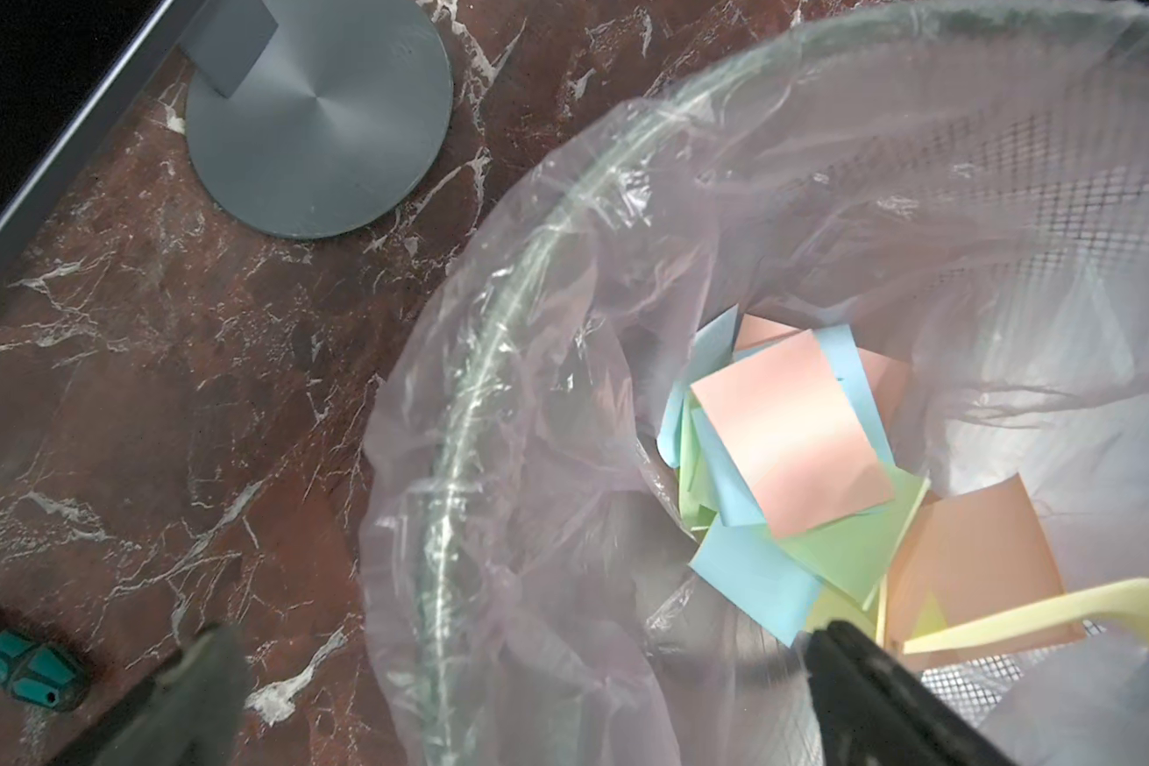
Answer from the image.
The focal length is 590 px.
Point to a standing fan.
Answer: Not found
